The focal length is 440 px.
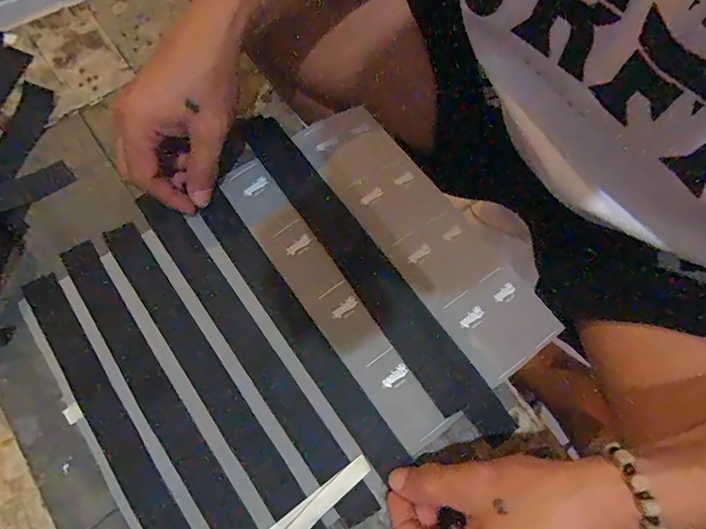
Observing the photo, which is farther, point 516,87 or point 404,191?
point 404,191

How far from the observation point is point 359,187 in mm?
363

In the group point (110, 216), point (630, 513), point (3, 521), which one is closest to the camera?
point (630, 513)

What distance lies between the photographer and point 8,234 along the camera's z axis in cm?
34.4

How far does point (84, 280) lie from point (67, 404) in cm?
9.4

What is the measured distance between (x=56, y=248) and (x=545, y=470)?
379mm

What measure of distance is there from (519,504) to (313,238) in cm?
22.4

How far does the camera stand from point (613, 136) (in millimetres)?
273

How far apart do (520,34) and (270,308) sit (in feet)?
0.840

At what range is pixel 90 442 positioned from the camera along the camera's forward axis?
0.305 metres

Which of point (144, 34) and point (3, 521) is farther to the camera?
point (144, 34)

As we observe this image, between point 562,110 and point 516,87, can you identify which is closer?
point 562,110

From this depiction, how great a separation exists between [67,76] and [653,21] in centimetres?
44.4

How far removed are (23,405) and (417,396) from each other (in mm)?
283

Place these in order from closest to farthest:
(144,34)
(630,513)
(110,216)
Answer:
(630,513), (110,216), (144,34)

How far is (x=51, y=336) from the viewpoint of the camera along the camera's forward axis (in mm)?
330

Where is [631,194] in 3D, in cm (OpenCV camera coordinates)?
(18.9, -4.8, 29.7)

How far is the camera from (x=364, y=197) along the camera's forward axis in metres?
0.361

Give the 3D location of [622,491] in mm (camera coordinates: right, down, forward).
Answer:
(134, 113, 218)

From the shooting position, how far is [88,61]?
0.398 meters

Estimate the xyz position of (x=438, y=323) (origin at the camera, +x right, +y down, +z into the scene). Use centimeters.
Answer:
(6.4, 4.4, 32.6)

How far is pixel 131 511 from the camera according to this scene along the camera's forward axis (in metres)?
0.293

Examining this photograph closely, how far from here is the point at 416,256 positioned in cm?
34.3
